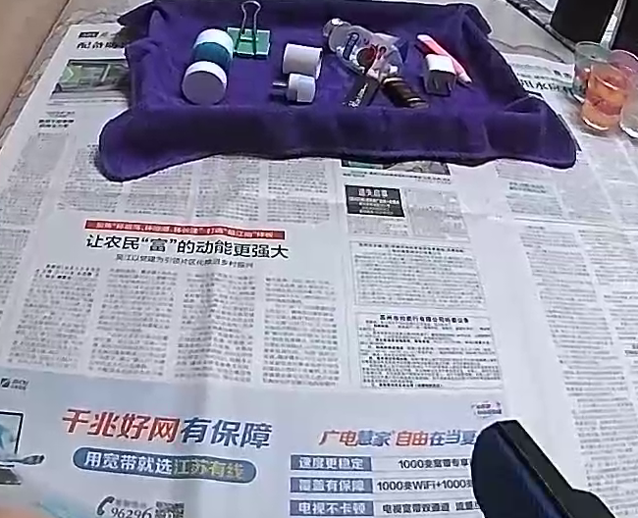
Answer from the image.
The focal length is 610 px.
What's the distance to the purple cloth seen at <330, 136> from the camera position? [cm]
44.2 cm
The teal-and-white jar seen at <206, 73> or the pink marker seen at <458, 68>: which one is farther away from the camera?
the pink marker
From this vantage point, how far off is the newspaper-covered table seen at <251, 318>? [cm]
34.7 cm
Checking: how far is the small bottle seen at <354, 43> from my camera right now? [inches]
20.6 in
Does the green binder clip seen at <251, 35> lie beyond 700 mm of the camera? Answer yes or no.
no
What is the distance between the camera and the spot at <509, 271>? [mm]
400 mm
